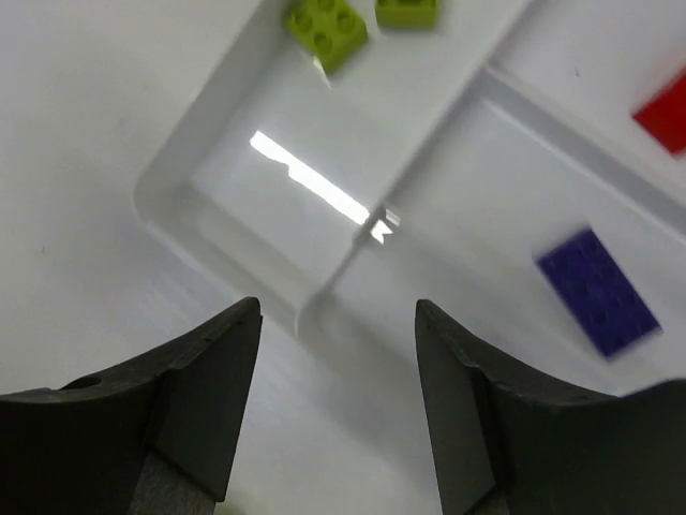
### From the camera's view, to catch the purple brick near x=580, y=267 before it topples sideways into the yellow-green lego near x=327, y=27, put the support on its right or left side?
left

### From the wrist camera's view, which side of the purple brick near x=580, y=267 faces away from the gripper: left or right?
right

